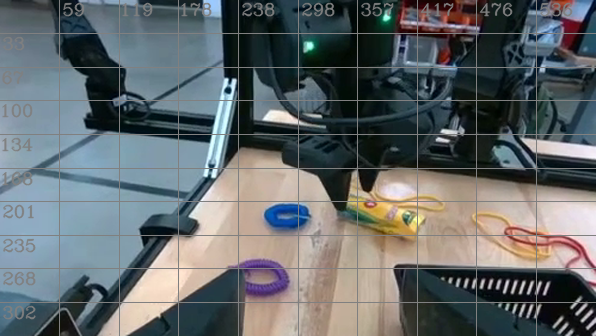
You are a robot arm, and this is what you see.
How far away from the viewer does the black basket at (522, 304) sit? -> Roughly 32.7 centimeters from the viewpoint.
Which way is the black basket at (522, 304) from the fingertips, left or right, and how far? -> From here, 19.1 centimeters right.
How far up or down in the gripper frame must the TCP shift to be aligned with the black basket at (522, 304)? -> 12.9 centimeters down.
